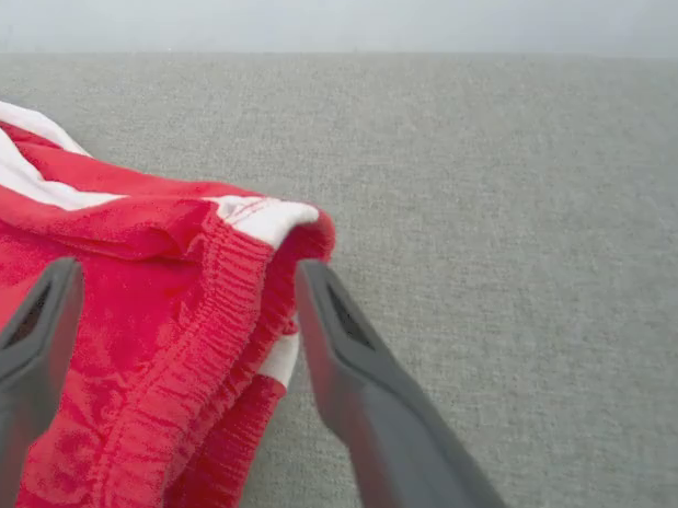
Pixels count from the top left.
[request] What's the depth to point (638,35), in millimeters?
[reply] I'd estimate 494 mm.
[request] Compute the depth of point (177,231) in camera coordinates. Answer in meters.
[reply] Its depth is about 0.158 m.
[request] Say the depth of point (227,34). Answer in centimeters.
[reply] It's 49.0 cm away.
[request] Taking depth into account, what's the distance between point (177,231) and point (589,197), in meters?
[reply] That's roughly 0.182 m.
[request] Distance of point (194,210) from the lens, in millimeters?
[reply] It's roughly 155 mm from the lens.
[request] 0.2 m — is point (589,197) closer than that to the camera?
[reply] no
